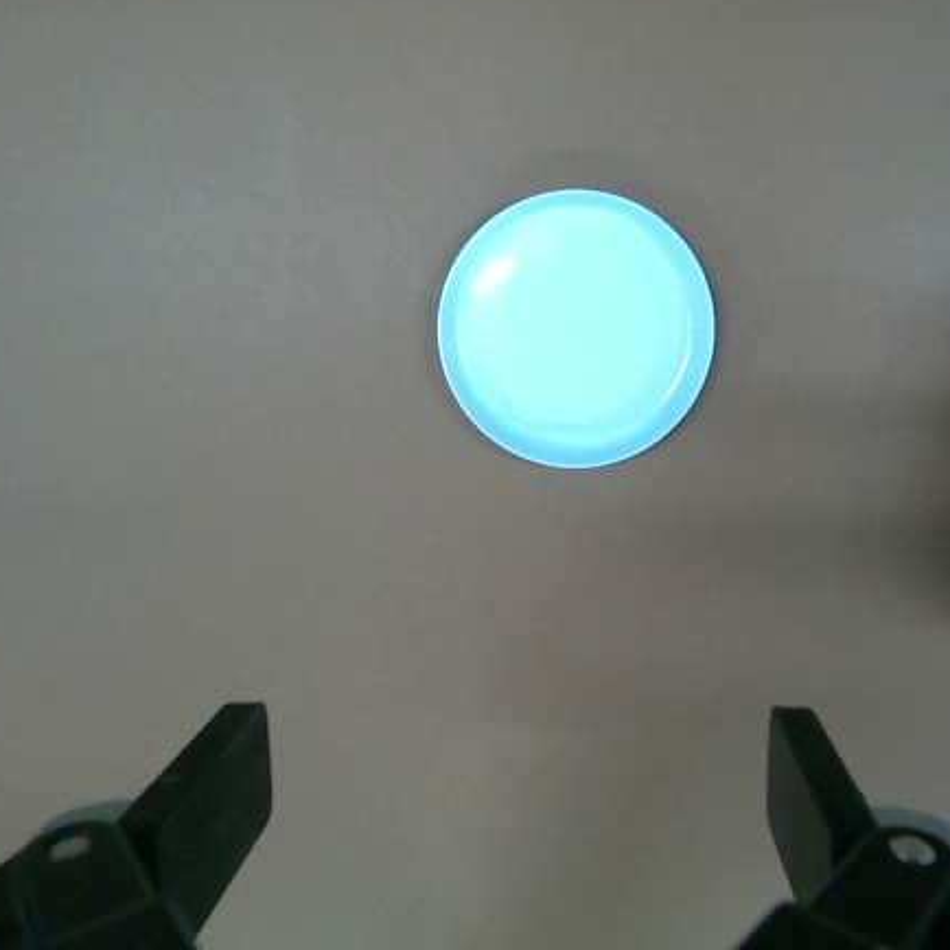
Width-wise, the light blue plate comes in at 18.7 cm.
